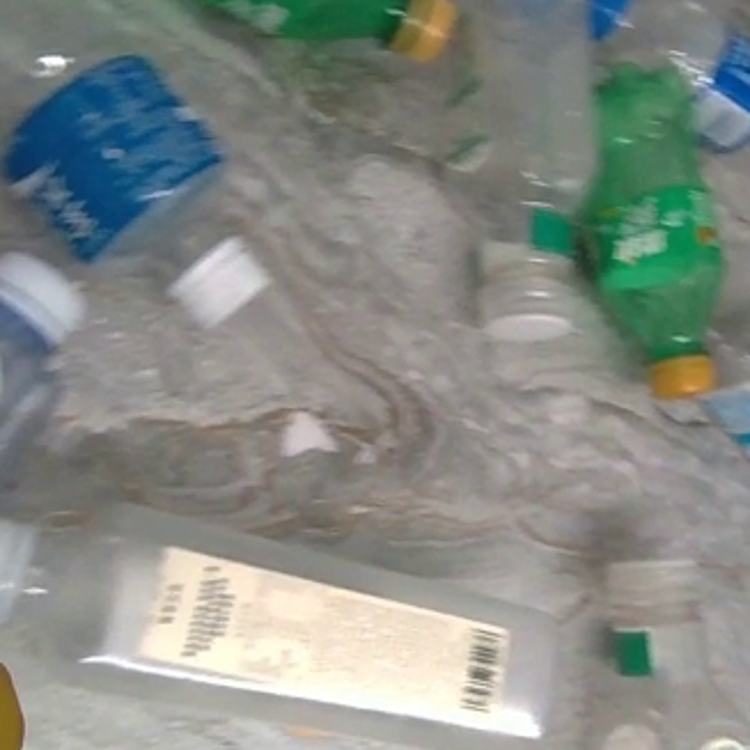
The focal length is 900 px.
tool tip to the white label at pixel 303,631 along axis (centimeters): 15.4
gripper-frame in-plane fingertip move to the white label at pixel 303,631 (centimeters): left: 5.0, down: 12.8
